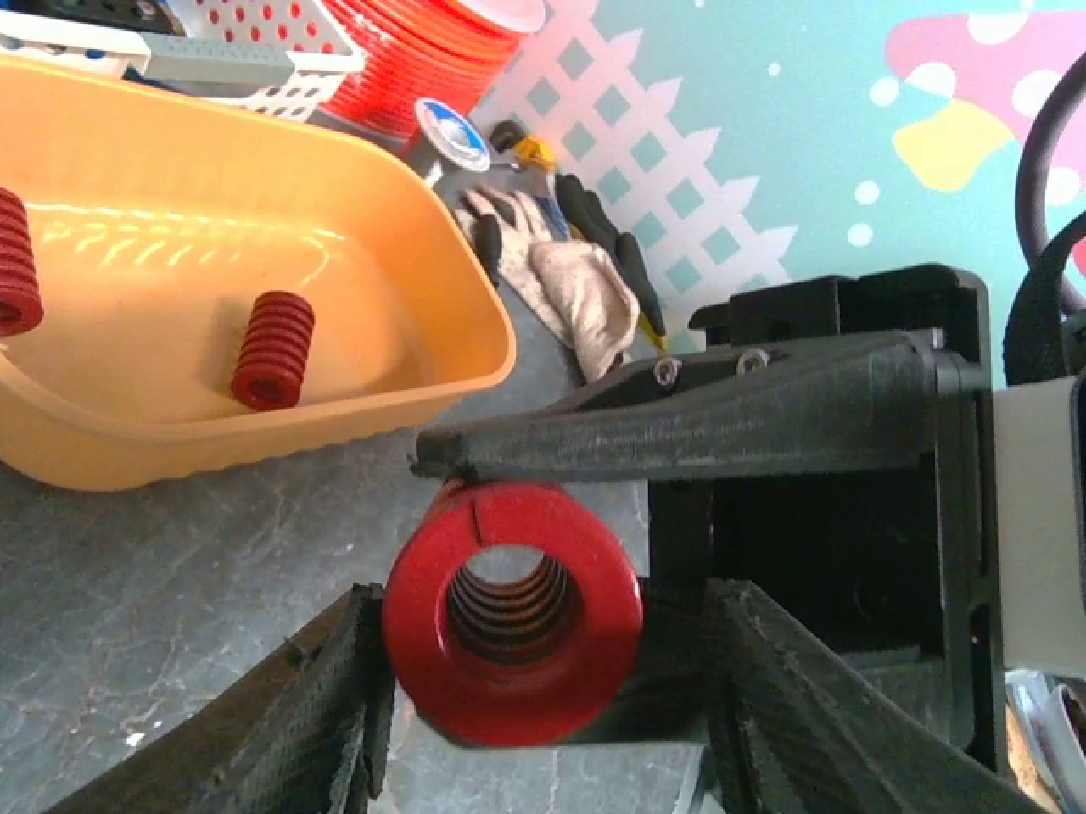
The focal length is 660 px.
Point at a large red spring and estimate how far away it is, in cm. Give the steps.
Location: (268, 373)
Edge pixels: (244, 344), (306, 358)
Apparent span = sqrt((306 - 244)^2 + (358 - 344)^2) = 64 px
Real span ≈ 2.7 cm
Distance = focal length * real span / apparent span = 660 * 2.7 / 64 = 27.8 cm
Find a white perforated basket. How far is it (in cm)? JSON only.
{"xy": [274, 58], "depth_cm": 32.1}
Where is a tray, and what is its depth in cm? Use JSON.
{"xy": [175, 204], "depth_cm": 32.4}
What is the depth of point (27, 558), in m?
0.218
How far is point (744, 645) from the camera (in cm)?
8.3
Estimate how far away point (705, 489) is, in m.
0.143
